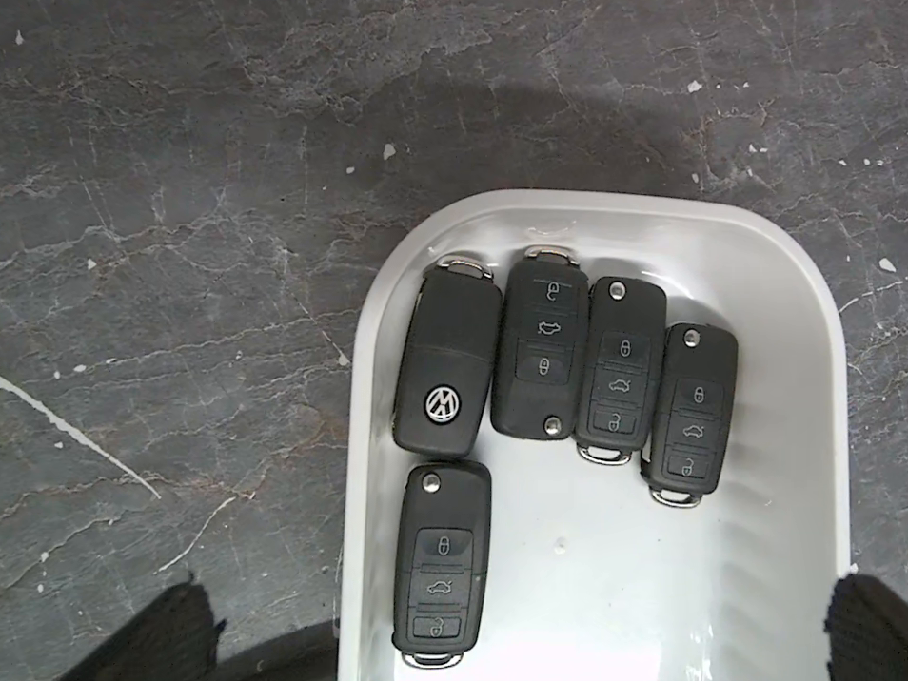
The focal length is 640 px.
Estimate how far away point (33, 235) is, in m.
0.223
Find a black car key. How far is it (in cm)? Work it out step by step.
Position in the image: (443, 543)
Edges: (434, 668), (448, 463)
Apparent size = √((448 - 434)² + (668 - 463)²) = 205 px
Physical size ≈ 7.1 cm
Depth = focal length × physical size / apparent size = 640 × 7.1 / 205 = 22.2 cm
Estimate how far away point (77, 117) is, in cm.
22.9
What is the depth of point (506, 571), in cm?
24.9
